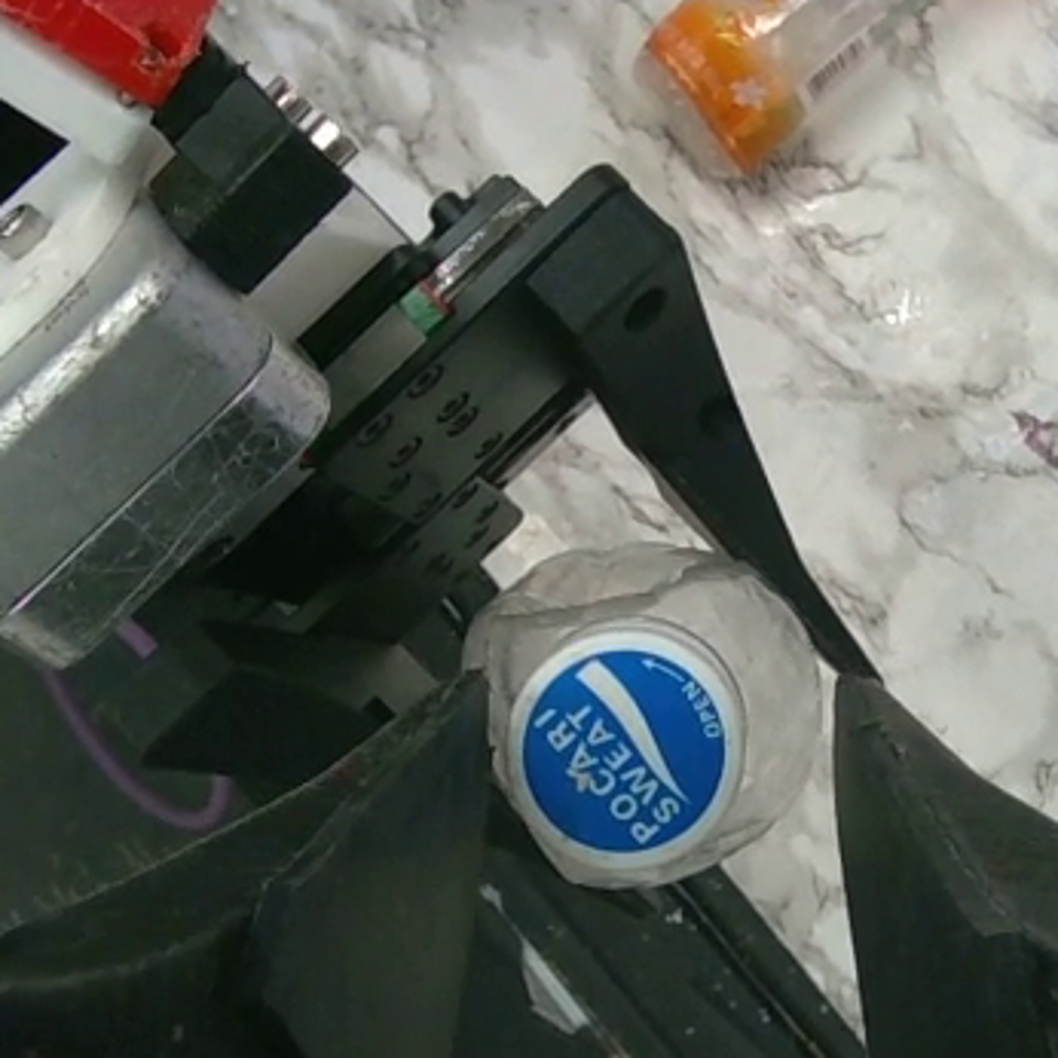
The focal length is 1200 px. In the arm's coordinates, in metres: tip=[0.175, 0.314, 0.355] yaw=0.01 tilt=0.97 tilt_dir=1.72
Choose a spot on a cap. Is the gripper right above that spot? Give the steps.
Cap: pixel (622, 747)
Where the gripper would land: (656, 707)
Error right in the picture ≈ -0.003 m
Error up in the picture ≈ -0.005 m
Picture right, in the arm's axes = (cos(yaw), sin(yaw)) = (cos(0.01), sin(0.01)) = (1.000, 0.010)
Picture up, in the arm's axes = (-sin(yaw), cos(yaw)) = (-0.010, 1.000)
Move = error right · picture right + error up · picture up = -0.003 · (1.000, 0.010) + (-0.005) · (-0.010, 1.000) = (-0.003, -0.005) m
Target = tip + move = (0.175, 0.314) + (-0.003, -0.005) = (0.172, 0.309) m
Distance to move = √((-0.003)² + (-0.005)²) = 0.006 m
Lined up (within 0.02 m)? 0.006 < 0.02, so yes
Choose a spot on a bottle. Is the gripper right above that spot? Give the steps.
Bottle: pixel (738, 65)
Where the gripper would land: (656, 707)
Error right in the picture ≈ -0.039 m (measured parallel to the ground, though from here the point appears right of the landing spot)
Error up in the picture ≈ 0.224 m
Picture right, in the arm's axes = (cos(yaw), sin(yaw)) = (cos(0.01), sin(0.01)) = (1.000, 0.010)
Picture up, in the arm's axes = (-sin(yaw), cos(yaw)) = (-0.010, 1.000)
Move = error right · picture right + error up · picture up = -0.039 · (1.000, 0.010) + 0.224 · (-0.010, 1.000) = (-0.041, 0.224) m
Target = tip + move = (0.175, 0.314) + (-0.041, 0.224) = (0.134, 0.538) m
Distance to move = √((-0.041)² + 0.224²) = 0.228 m
Lined up (within 0.02 m)? 0.228 ≥ 0.02, so no
